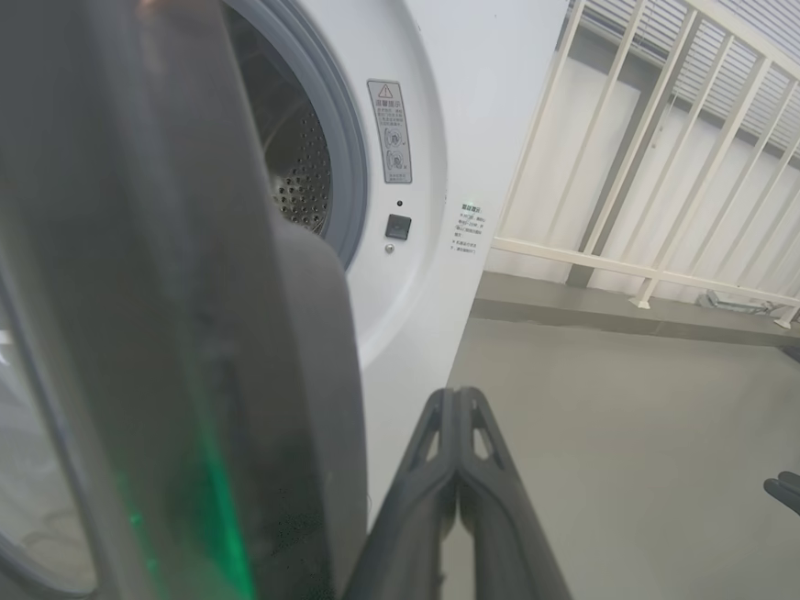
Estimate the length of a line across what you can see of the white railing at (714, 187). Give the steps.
Real size ~ 72.0 cm
Edges: (676, 285), (771, 44)
Apparent size = sqrt((771 - 676)**2 + (285 - 44)**2) = 259 px
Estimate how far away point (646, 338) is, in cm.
155.6
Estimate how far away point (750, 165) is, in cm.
137.6
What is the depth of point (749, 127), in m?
1.31
